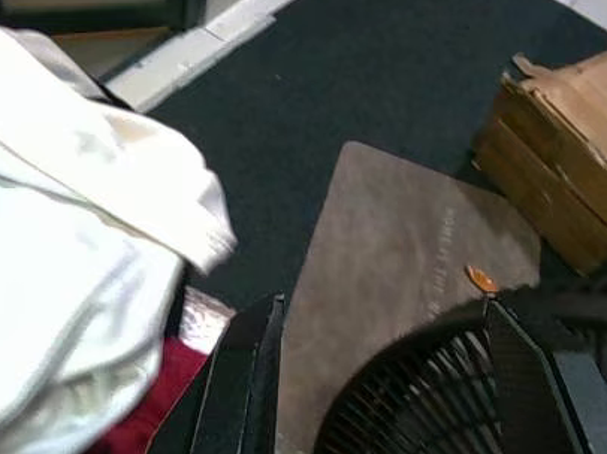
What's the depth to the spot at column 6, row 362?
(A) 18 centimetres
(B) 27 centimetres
(A) 18 centimetres
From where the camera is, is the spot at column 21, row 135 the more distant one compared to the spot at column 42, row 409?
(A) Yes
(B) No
(A) Yes
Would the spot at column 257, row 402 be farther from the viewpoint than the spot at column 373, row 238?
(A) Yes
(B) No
(B) No
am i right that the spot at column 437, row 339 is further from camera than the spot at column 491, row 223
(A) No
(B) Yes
(A) No
